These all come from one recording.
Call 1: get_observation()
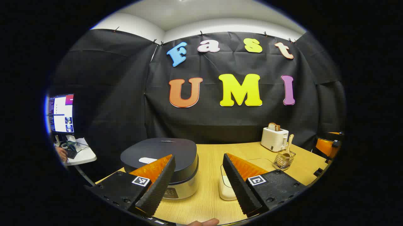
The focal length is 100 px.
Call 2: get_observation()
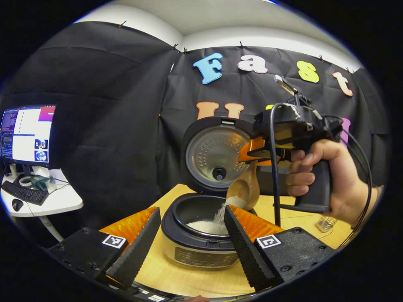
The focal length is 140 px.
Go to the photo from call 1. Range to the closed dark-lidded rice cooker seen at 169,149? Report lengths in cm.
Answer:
25.2
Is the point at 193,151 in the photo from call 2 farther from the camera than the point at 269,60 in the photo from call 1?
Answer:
no
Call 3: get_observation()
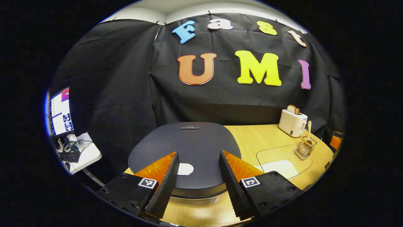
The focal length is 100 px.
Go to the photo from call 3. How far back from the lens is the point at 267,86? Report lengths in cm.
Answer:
54.7
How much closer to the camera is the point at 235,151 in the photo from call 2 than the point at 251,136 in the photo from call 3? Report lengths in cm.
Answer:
19.7
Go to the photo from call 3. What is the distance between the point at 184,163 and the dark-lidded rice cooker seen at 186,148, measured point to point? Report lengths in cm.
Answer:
3.5
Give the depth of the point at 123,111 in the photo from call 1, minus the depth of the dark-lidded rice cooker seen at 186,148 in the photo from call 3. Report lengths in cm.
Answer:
52.6
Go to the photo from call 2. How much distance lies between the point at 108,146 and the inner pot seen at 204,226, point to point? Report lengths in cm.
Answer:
71.5
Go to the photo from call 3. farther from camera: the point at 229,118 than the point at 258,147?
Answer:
yes
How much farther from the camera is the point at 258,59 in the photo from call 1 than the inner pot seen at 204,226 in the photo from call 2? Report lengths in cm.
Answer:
32.5
